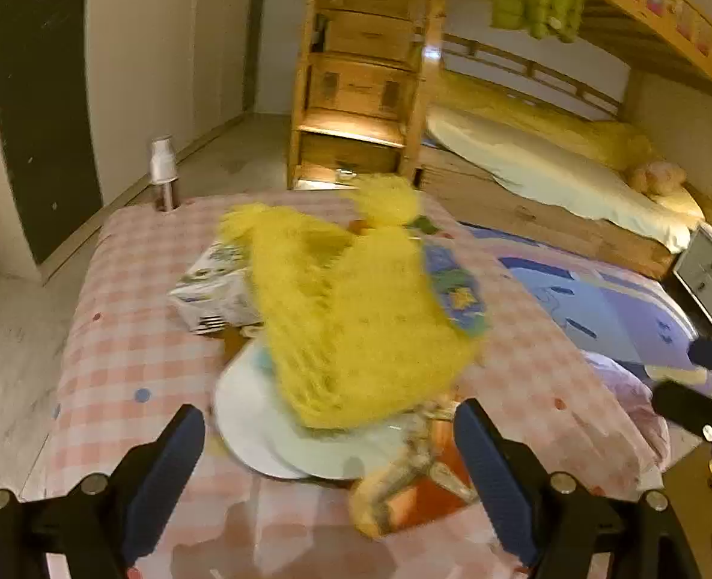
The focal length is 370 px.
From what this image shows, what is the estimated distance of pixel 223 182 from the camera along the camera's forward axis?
1484mm

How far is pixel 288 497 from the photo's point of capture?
7.01 inches

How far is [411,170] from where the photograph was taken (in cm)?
136.6

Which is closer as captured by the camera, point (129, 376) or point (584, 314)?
point (129, 376)

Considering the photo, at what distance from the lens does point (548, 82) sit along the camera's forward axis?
7.288 ft

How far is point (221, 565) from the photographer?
13.9cm

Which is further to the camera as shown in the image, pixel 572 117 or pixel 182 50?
pixel 572 117

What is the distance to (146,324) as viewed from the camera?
0.26m

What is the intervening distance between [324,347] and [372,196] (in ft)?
0.35

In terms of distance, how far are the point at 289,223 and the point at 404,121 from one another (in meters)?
1.36

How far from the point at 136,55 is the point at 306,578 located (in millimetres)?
1538

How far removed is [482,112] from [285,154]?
3.951 feet

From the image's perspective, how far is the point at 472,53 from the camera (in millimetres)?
2175

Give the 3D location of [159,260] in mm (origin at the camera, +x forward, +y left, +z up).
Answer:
(324, 190, 31)

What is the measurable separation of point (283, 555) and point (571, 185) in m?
1.58

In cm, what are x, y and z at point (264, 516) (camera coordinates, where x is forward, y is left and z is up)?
(16.6, 4.8, -12.1)

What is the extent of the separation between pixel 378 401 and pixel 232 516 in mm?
101

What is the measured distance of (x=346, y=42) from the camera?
65.23 inches

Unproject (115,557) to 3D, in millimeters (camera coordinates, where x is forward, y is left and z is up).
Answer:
(43, 43, -48)

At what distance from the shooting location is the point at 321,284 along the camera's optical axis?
205 millimetres

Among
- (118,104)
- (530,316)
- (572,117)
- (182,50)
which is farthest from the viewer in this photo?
(572,117)

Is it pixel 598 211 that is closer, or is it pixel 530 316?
pixel 530 316

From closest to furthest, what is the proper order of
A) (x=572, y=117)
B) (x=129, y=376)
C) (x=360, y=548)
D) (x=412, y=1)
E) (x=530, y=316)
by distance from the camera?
1. (x=360, y=548)
2. (x=129, y=376)
3. (x=530, y=316)
4. (x=412, y=1)
5. (x=572, y=117)
